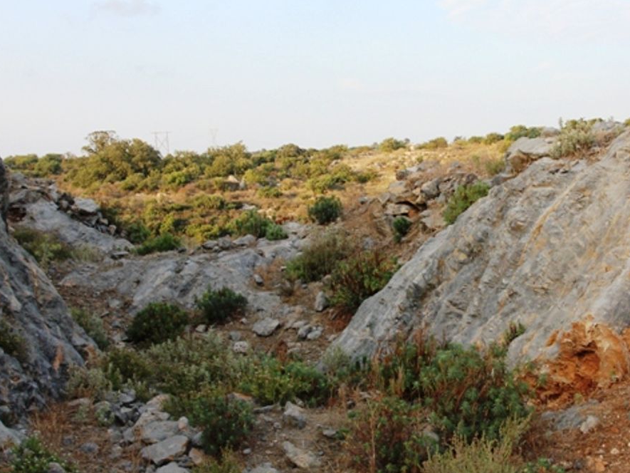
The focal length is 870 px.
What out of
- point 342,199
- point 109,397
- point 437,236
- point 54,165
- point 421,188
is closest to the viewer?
point 109,397

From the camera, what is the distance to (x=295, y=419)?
953cm

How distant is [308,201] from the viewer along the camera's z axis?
85.4ft

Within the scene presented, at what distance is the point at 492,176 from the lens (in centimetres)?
1587

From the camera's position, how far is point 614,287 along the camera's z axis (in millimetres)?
9082

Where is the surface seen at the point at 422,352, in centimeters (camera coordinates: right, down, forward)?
(130, 140, 1044)

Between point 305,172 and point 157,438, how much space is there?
23.9 m

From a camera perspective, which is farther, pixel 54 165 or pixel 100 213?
pixel 54 165

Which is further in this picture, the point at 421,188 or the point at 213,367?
the point at 421,188

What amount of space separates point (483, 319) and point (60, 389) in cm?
504

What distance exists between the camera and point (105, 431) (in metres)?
9.43

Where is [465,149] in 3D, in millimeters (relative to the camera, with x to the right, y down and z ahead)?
(5504, -3204, 31490)

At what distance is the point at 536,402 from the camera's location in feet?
28.5

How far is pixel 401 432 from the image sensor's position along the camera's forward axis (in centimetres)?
804

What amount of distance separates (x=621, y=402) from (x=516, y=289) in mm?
2970

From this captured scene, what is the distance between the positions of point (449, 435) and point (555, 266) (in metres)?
3.23

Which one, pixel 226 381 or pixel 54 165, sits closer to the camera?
pixel 226 381

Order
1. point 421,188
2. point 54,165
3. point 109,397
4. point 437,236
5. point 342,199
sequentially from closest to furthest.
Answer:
point 109,397 < point 437,236 < point 421,188 < point 342,199 < point 54,165

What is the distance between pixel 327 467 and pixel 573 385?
8.54 ft

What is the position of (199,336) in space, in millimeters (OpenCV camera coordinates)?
(-1687, 1502, 13573)

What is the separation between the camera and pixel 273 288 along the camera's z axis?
16147 mm

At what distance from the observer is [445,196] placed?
55.7 feet

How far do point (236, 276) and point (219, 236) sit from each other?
18.5 feet
